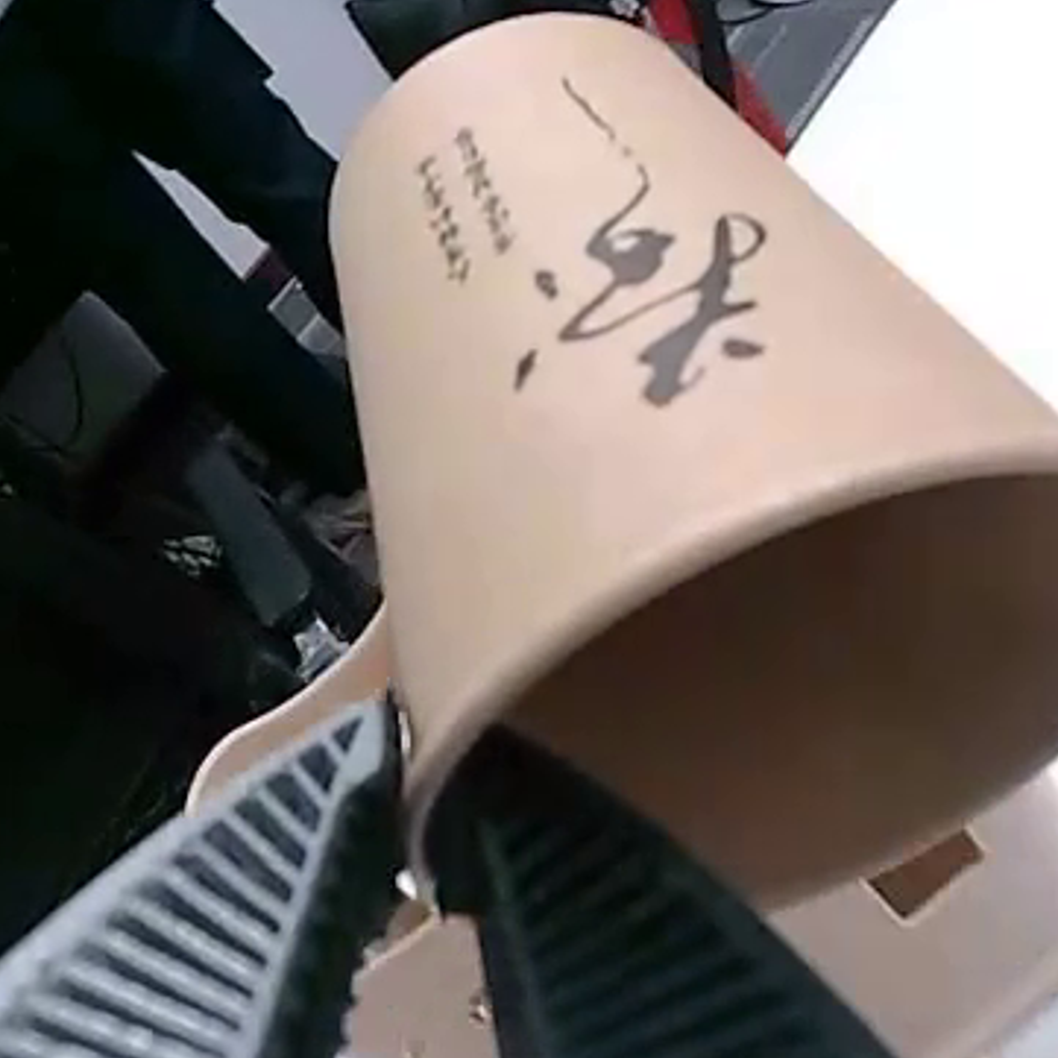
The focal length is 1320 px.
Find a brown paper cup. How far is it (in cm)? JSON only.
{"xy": [731, 531], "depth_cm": 9.9}
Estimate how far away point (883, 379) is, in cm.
10.8
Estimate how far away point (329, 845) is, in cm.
10.5
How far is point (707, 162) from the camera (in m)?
0.142
